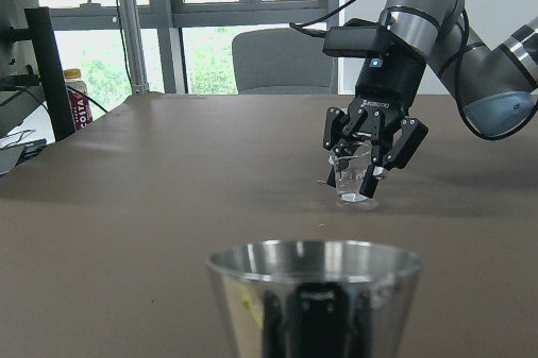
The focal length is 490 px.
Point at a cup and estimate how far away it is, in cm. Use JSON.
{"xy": [314, 310], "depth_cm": 14.1}
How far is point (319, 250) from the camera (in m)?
0.211
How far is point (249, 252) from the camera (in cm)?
20.3
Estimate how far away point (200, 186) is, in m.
0.692
